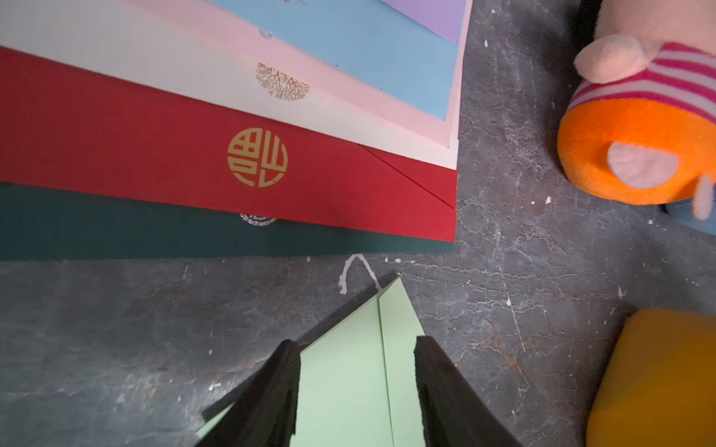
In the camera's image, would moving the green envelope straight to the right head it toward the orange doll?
yes

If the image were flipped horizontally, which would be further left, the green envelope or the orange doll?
the orange doll

